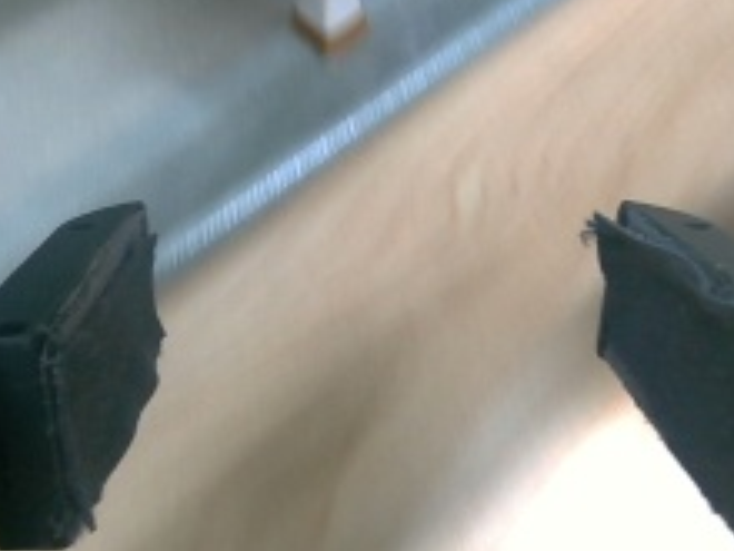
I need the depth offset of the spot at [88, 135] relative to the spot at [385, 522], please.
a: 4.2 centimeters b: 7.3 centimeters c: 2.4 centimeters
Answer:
c: 2.4 centimeters
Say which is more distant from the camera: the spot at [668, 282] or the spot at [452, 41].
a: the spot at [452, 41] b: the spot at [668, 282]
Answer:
a: the spot at [452, 41]
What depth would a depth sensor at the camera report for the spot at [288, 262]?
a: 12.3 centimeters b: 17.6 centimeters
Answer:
b: 17.6 centimeters
